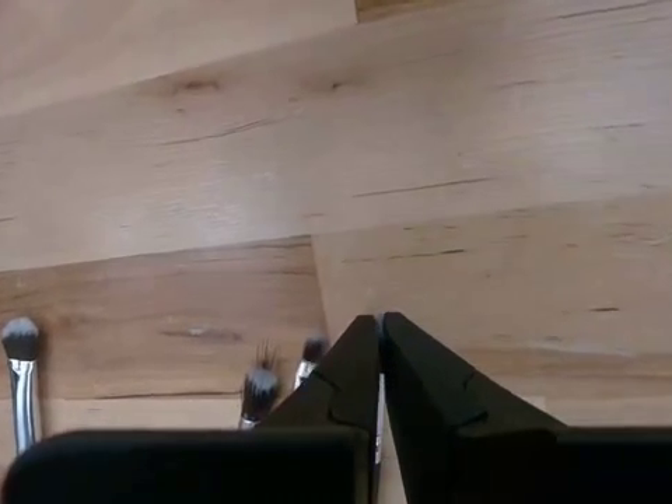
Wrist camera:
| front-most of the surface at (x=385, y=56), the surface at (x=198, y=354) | The surface at (x=385, y=56). |
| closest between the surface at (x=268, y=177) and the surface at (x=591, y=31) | The surface at (x=591, y=31). |
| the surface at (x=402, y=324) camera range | 10 cm. |
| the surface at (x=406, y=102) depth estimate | 10 cm. |
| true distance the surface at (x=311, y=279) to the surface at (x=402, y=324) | 3 cm. |
